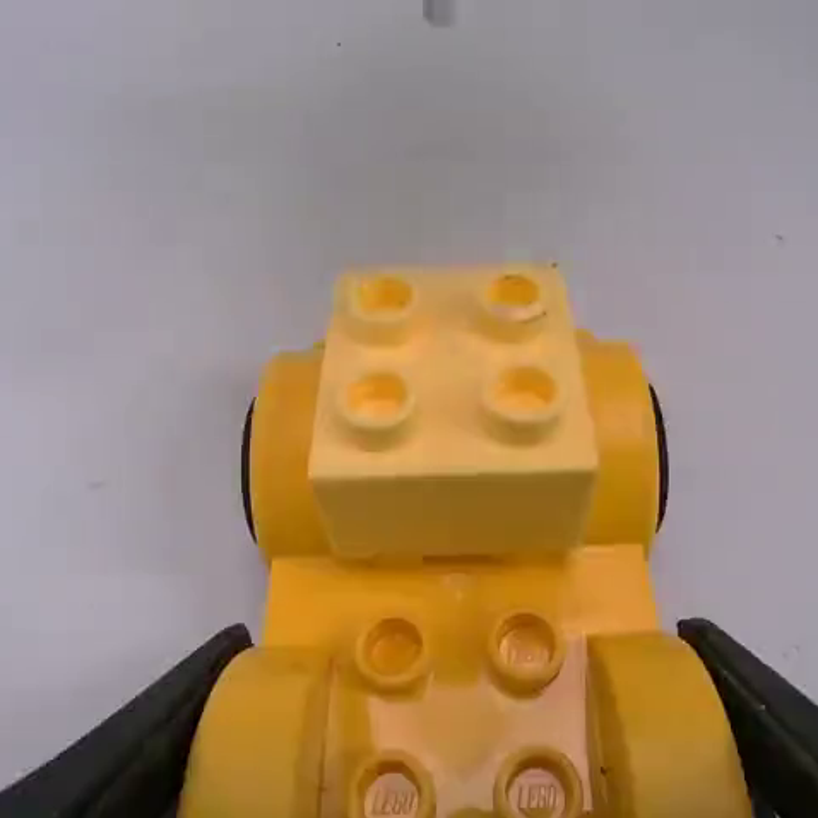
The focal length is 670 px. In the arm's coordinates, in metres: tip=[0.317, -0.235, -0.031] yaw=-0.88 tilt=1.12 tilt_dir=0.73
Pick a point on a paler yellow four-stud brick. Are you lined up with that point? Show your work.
Paler yellow four-stud brick: pixel (454, 411)
Where the gripper would land, going straight down: (468, 659)
Error right in the picture ≈ 0.001 m
Error up in the picture ≈ 0.017 m
Picture right, in the arm's axes = (cos(yaw), sin(yaw)) = (cos(-0.88), sin(-0.88)) = (0.637, -0.771)
Picture up, in the arm's axes = (-sin(yaw), cos(yaw)) = (0.771, 0.637)
Move = error right · picture right + error up · picture up = 0.001 · (0.637, -0.771) + 0.017 · (0.771, 0.637) = (0.014, 0.010) m
New position = tip + move = (0.317, -0.235) + (0.014, 0.010) = (0.331, -0.225) m
Distance to move = √(0.014² + 0.010²) = 0.017 m
Lined up (within 0.02 m)? 0.017 < 0.02, so yes
